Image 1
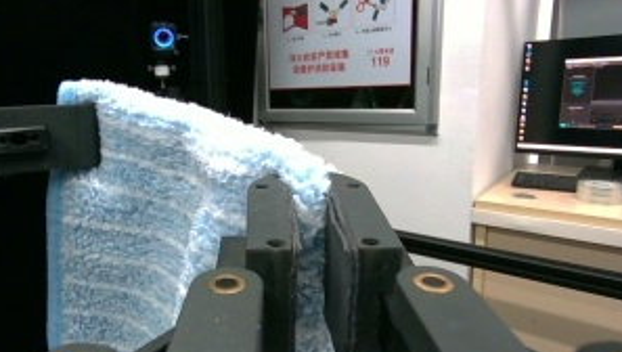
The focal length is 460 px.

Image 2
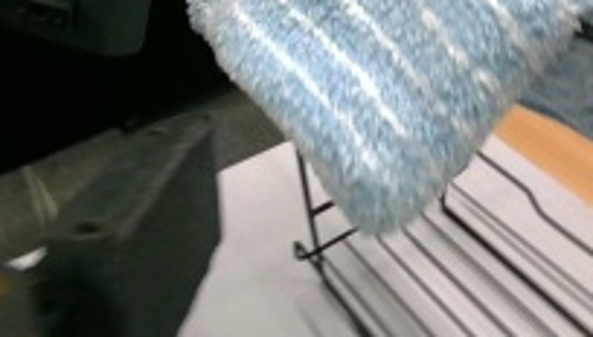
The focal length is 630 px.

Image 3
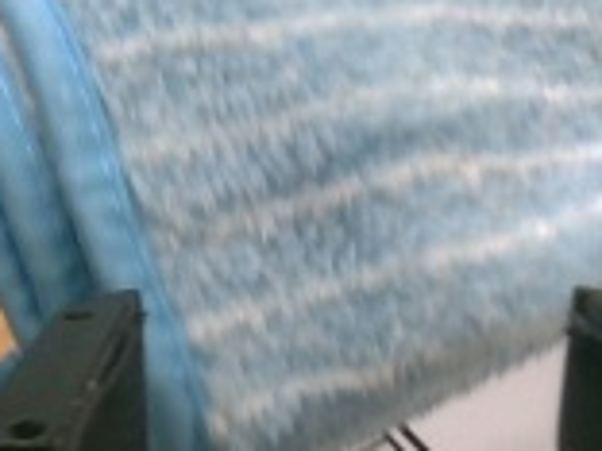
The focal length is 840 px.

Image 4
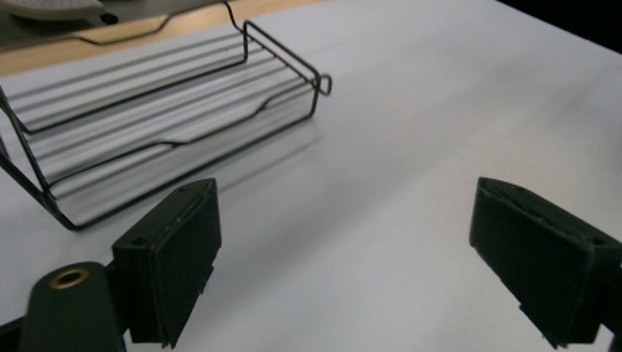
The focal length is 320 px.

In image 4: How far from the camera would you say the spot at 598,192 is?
Approximately 0.27 metres.
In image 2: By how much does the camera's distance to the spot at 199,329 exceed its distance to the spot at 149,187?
0.34 metres.
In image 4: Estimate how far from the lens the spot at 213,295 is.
That's 0.18 metres.
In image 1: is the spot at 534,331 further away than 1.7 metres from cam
no
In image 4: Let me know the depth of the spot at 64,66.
Estimated at 0.30 metres.
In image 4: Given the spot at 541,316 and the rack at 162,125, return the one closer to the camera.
That's the spot at 541,316.
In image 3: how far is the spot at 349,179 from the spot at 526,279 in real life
About 0.04 metres apart.
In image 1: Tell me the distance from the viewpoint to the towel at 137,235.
Around 0.17 metres.
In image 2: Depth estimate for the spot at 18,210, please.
About 1.53 metres from the camera.
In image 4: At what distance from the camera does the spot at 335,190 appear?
It's about 0.24 metres away.
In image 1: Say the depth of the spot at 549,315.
Approximately 1.25 metres.
